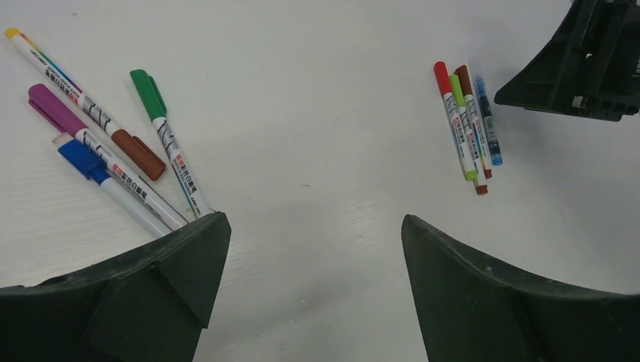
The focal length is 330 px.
The lateral move that lines the hand up with the red cap at 441,67 is 5.2in right.
From the viewpoint of this photo, the brown cap at 130,143 is 8.7in away.
The fingertips would draw even with the red cap at 441,67 after a forward move of 10.0in.
Along the gripper's pointing direction, the purple cap at 45,102 lies ahead of the fingertips by 3.6in.
The remaining forward travel before the fingers are even with the green cap at 143,79 is 5.0in.
The lateral move that lines the hand up with the brown cap at 130,143 is 5.0in left.
Distance from the claw tips to the blue cap at 81,157 is estimated at 6.5in.
The lateral move that lines the hand up with the purple cap at 45,102 is 7.0in left.
